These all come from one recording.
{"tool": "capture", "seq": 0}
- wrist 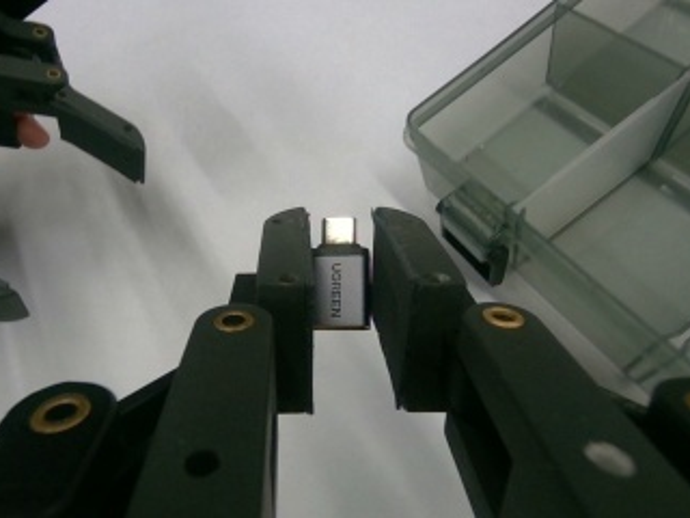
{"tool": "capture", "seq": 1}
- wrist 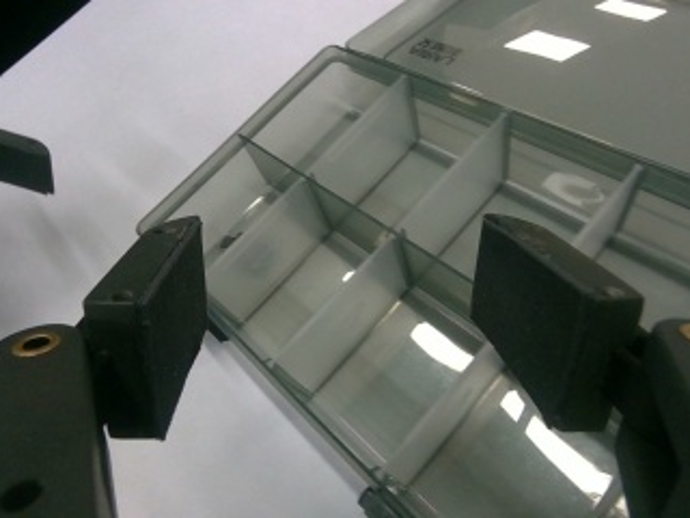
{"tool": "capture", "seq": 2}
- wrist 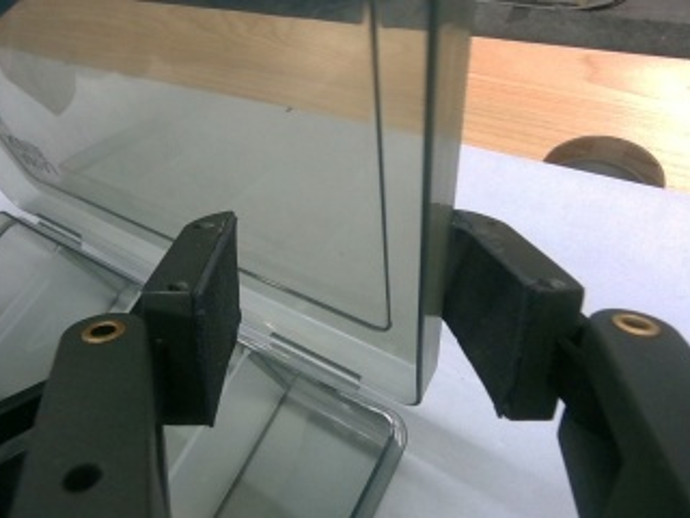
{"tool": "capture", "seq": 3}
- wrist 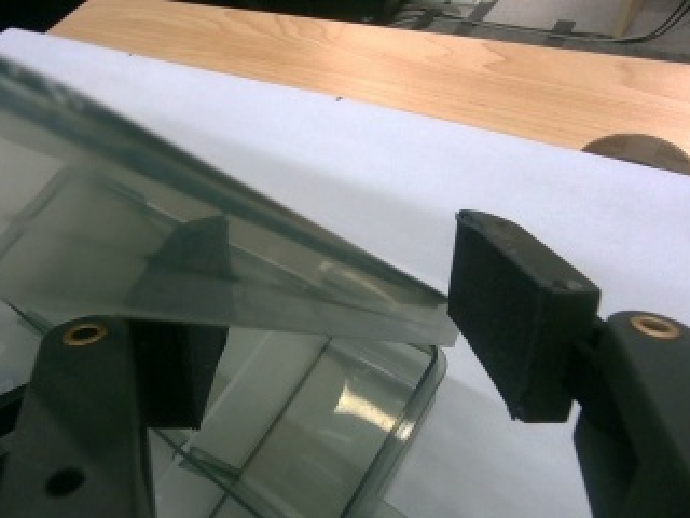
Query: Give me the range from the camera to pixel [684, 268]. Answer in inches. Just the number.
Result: 7.1
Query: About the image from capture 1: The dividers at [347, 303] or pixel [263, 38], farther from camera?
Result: pixel [263, 38]
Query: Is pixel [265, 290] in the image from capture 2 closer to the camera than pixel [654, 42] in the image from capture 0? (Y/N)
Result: Y
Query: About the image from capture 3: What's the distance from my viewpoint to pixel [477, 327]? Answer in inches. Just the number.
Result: 4.0
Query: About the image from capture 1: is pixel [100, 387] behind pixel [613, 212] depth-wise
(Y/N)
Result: N
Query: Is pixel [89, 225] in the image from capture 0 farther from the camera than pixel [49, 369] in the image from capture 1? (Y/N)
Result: Y
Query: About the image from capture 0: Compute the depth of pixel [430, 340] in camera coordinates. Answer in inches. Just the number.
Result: 3.1
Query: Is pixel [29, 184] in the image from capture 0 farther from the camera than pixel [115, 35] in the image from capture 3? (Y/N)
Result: N
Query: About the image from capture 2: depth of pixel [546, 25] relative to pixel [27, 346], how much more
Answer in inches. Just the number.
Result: 43.5
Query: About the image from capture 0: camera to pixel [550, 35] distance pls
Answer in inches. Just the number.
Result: 6.7
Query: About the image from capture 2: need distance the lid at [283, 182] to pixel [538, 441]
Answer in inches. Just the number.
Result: 4.7
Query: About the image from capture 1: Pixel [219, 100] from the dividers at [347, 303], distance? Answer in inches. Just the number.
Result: 7.7
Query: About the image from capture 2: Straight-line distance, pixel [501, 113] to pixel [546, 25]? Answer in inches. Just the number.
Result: 49.0
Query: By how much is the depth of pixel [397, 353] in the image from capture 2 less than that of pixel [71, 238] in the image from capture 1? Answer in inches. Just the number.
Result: 6.5
